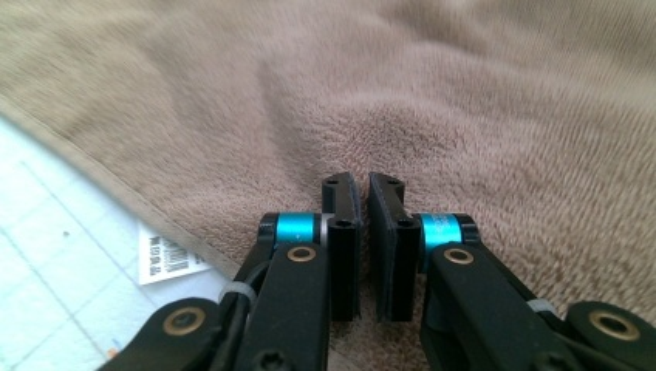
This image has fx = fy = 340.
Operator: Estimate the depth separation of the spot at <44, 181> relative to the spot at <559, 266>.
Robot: 42 millimetres
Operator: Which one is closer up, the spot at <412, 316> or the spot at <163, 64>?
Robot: The spot at <412, 316>
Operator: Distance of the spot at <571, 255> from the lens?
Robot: 96 millimetres
